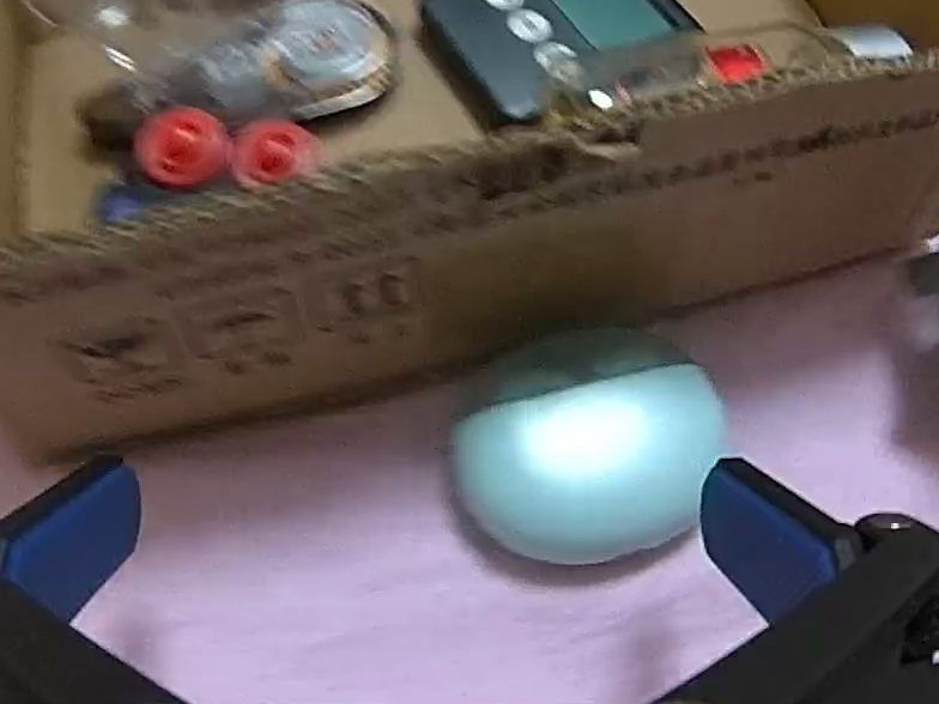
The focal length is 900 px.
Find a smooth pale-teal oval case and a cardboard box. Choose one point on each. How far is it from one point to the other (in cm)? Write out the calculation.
Smooth pale-teal oval case: at (587, 442), depth ~ 17.2 cm
Cardboard box: at (441, 242), depth ~ 15.9 cm
Difference across the image ~ 4.9 cm
Depth difference = 17.2 - 15.9 = 1.3 cm
Distance = sqrt(difference across the image**2 + depth difference**2) = sqrt(4.9**2 + 1.3**2) = 5.1 cm
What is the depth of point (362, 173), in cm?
14.0
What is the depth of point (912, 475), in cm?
18.8
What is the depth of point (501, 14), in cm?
23.7
